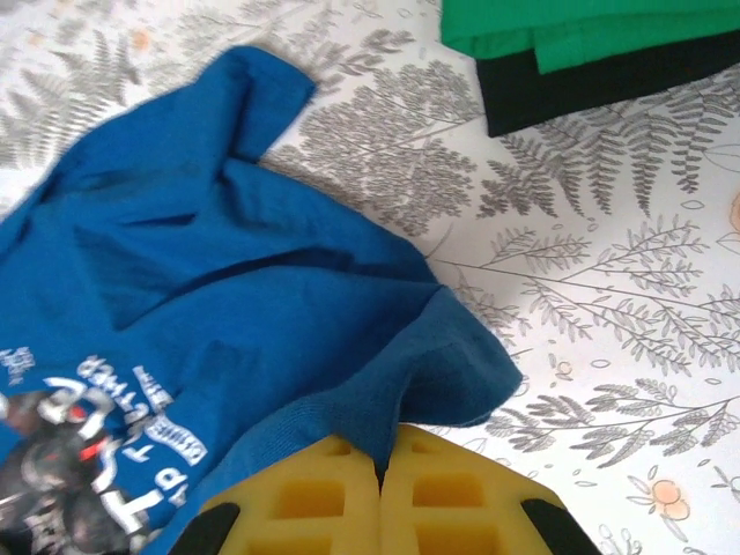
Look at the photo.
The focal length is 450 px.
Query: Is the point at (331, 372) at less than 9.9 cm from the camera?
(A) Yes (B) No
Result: B
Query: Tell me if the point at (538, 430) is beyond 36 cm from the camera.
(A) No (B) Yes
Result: A
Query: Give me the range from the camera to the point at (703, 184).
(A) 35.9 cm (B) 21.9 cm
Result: B
